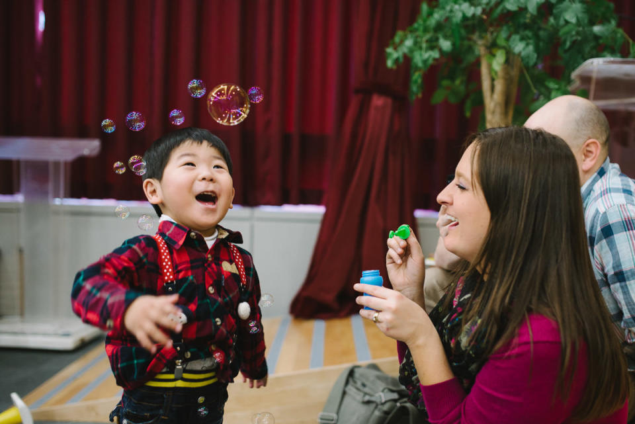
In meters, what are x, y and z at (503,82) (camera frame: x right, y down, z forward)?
(0.75, -0.53, 2.07)

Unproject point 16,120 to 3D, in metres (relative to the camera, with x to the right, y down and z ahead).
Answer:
(-1.76, -0.53, 2.97)

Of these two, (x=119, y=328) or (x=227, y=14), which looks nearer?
(x=119, y=328)

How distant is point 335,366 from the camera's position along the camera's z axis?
185cm

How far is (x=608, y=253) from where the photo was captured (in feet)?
4.24

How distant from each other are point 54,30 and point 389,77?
6.27 feet

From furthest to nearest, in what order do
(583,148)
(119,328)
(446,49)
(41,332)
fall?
(41,332)
(446,49)
(583,148)
(119,328)

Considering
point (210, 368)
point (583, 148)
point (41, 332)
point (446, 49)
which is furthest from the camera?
point (41, 332)

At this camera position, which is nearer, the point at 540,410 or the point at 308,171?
the point at 540,410

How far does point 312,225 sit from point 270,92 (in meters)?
0.79

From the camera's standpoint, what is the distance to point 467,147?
103 cm

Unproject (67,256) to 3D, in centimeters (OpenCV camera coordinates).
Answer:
(-140, 25, 284)

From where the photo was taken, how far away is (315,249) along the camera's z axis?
2.69 metres

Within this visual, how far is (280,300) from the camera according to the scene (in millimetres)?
2869

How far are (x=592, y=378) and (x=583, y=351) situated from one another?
0.05m

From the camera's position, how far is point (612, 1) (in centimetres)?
284

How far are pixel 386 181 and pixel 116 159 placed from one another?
154 centimetres

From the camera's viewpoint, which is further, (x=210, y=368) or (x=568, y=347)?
(x=210, y=368)

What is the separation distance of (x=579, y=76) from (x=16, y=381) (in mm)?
2611

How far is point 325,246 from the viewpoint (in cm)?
268

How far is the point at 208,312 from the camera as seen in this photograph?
3.10 ft

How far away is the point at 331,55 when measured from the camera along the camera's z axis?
9.38ft

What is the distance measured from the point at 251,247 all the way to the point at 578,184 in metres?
2.13
